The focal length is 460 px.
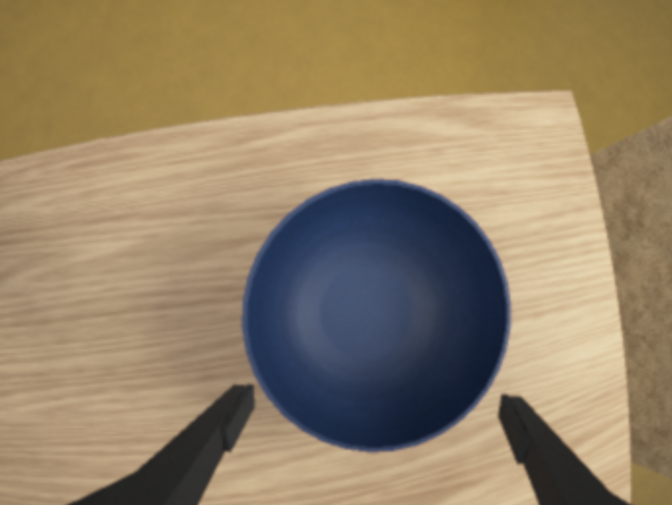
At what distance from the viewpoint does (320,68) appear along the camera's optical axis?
1.192 meters

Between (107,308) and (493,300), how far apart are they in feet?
0.857

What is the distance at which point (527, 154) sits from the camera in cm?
34.3

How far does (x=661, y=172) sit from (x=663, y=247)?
0.380 feet

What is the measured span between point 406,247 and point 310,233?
0.068 m

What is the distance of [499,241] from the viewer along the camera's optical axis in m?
0.334

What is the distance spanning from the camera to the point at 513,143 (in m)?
0.343

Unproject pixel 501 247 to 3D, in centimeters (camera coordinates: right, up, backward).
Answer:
(12.5, 0.3, -33.4)

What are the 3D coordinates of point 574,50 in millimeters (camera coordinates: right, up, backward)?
(801, 675, -1304)

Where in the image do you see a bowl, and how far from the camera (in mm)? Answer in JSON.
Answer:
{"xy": [377, 314], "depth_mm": 315}

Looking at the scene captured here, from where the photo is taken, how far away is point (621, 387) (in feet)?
1.109

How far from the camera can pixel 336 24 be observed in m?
1.208

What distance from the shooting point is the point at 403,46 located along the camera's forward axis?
1226mm

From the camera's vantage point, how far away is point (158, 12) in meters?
1.151
